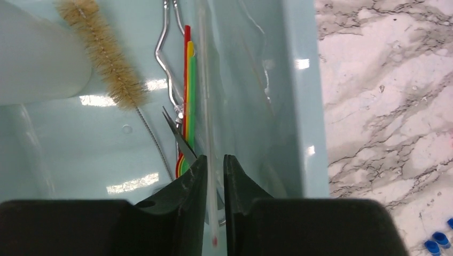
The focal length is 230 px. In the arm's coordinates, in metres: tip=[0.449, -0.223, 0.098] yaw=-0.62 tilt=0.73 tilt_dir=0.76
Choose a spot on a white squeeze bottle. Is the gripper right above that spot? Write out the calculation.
White squeeze bottle: pixel (37, 58)
Where the gripper would land: (208, 140)
Error right in the picture ≈ -0.106 m
Error up in the picture ≈ 0.063 m
Picture right, in the arm's axes = (cos(yaw), sin(yaw)) = (cos(-0.62), sin(-0.62)) = (0.814, -0.581)
Picture up, in the arm's axes = (-sin(yaw), cos(yaw)) = (0.581, 0.814)
Move = error right · picture right + error up · picture up = -0.106 · (0.814, -0.581) + 0.063 · (0.581, 0.814) = (-0.050, 0.113) m
Goal = tip + move = (0.449, -0.223) + (-0.050, 0.113) = (0.399, -0.110) m
Length of the move = √((-0.050)² + 0.113²) = 0.124 m
Lined up (within 0.02 m)? 0.124 ≥ 0.02, so no
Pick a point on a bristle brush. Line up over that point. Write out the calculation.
Bristle brush: pixel (110, 58)
Where the gripper would land: (208, 140)
Error right in the picture ≈ -0.077 m
Error up in the picture ≈ 0.070 m
Picture right, in the arm's axes = (cos(yaw), sin(yaw)) = (cos(-0.62), sin(-0.62)) = (0.814, -0.581)
Picture up, in the arm's axes = (-sin(yaw), cos(yaw)) = (0.581, 0.814)
Move = error right · picture right + error up · picture up = -0.077 · (0.814, -0.581) + 0.070 · (0.581, 0.814) = (-0.022, 0.102) m
Goal = tip + move = (0.449, -0.223) + (-0.022, 0.102) = (0.427, -0.121) m
Length of the move = √((-0.022)² + 0.102²) = 0.104 m
Already lined up (within 0.02 m)? 0.104 ≥ 0.02, so no
